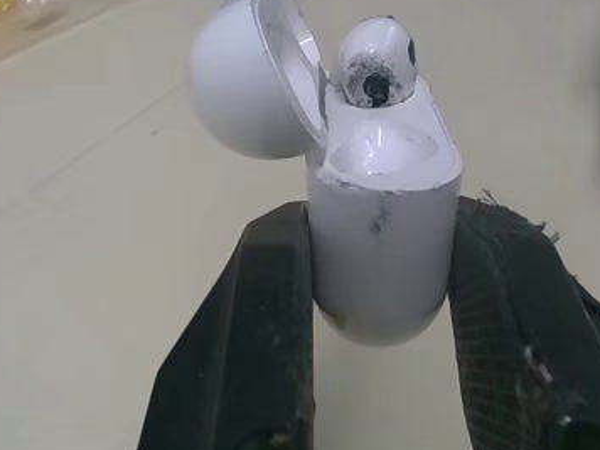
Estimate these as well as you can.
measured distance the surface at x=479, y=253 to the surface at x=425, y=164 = 1.3 centimetres
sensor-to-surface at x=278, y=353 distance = 6.6 centimetres
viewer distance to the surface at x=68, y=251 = 25.8 centimetres
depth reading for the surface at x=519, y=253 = 7.4 centimetres
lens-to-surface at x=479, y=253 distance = 7.6 centimetres
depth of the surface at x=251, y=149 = 8.5 centimetres
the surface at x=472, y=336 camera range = 7.8 centimetres
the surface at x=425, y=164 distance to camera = 7.9 centimetres
